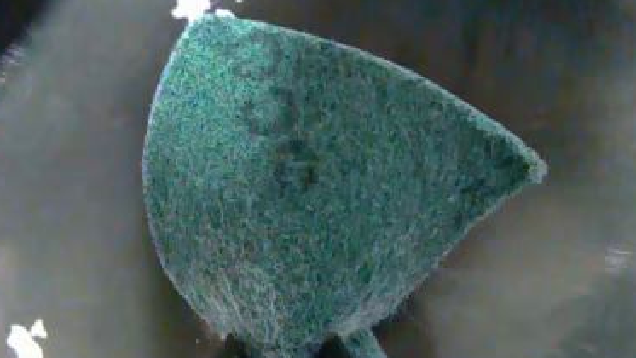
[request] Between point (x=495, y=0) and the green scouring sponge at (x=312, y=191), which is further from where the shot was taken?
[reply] Point (x=495, y=0).
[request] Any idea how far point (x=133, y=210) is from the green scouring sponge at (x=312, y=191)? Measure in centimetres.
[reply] 5.2 centimetres.
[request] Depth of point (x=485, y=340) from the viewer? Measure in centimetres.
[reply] 13.6 centimetres.
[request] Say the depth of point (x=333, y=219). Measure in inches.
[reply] 3.3 inches.
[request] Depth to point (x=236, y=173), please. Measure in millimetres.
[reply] 87 millimetres.
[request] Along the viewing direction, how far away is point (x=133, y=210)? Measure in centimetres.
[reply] 11.8 centimetres.
